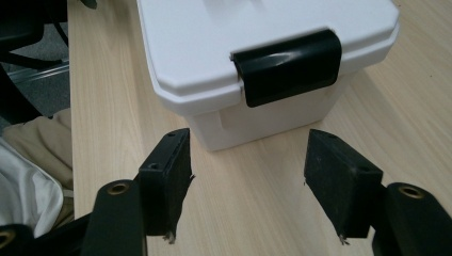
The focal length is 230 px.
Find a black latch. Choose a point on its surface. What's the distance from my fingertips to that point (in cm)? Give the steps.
Where the fingertips would meet: pixel (244, 141), depth ≈ 11.2 cm
Black latch: pixel (286, 68), depth ≈ 14.5 cm
Forward = object depth − fingertip depth = 14.5 − 11.2 = 3.3 cm
Right of the fingertips ≈ 2.9 cm
Down from the fingertips ≈ -4.3 cm
Total distance = √(forward² + right² + down²) = √(3.3² + 2.9² + (-4.3)²) = 6.1 cm
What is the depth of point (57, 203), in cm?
34.0
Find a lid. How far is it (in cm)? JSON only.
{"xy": [196, 30], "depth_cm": 15.9}
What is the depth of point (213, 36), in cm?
15.5
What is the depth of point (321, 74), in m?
0.152
